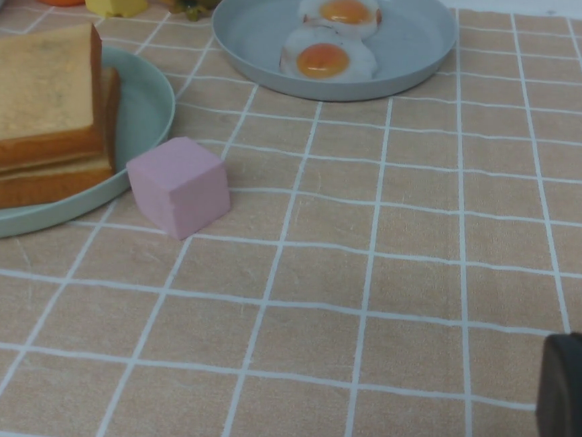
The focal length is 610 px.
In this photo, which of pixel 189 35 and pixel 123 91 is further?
pixel 189 35

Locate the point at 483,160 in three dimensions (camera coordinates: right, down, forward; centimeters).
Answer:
(12.0, -3.6, 36.9)

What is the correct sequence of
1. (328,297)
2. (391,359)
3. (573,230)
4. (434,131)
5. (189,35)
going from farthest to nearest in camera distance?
(189,35)
(434,131)
(573,230)
(328,297)
(391,359)

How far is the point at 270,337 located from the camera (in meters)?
0.277

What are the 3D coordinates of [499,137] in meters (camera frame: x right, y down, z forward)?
(0.136, -0.053, 0.386)

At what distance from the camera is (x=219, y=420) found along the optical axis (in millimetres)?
248

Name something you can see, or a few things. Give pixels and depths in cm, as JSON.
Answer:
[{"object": "pink cube", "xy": [179, 184], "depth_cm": 30.5}]

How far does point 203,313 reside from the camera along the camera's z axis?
288 millimetres

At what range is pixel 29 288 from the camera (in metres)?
0.304

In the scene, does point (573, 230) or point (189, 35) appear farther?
point (189, 35)

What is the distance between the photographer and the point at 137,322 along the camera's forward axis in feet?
0.940

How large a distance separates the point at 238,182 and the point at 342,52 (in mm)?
149

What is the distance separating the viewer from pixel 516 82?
1.428 ft

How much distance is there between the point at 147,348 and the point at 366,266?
4.36 inches

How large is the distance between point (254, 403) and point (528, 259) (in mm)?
158

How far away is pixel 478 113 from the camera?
40.6 centimetres

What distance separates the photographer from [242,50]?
1.532 feet

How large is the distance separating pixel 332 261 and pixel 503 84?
21.8 cm
